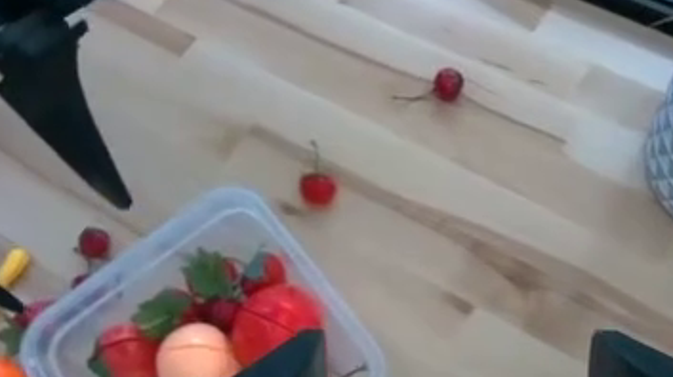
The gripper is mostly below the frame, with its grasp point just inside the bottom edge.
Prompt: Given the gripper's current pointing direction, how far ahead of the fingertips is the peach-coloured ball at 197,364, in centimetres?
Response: Around 22.2 cm forward.

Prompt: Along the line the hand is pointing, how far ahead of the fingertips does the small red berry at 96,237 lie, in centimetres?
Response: 32.4 cm forward.

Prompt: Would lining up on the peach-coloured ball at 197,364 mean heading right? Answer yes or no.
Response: No

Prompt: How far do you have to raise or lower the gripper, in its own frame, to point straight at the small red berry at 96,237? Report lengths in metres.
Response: Move 0.091 m down.

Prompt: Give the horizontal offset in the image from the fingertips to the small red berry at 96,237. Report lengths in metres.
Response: It comes to 0.241 m left.

